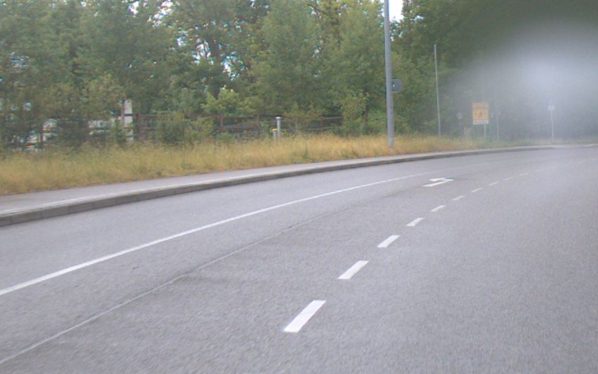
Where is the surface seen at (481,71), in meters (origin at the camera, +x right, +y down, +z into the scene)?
(12.23, -7.37, 75.81)

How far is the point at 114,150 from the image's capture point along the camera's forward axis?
3424 cm

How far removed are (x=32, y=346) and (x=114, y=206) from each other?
13.0 metres

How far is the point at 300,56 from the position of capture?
5648 centimetres

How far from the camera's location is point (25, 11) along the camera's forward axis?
119 ft

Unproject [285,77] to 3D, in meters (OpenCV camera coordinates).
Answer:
(-0.66, -5.30, 58.25)

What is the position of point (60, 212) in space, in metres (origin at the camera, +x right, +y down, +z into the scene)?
(-3.82, 0.37, 19.07)

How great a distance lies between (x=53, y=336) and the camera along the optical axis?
8362 mm

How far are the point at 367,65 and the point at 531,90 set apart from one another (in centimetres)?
1735

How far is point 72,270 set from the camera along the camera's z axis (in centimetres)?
1203

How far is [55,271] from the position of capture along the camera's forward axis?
38.3ft

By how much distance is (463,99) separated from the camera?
255ft

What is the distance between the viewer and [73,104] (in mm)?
38730

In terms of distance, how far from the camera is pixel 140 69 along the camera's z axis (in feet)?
141

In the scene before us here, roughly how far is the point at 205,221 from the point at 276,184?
32.8 ft
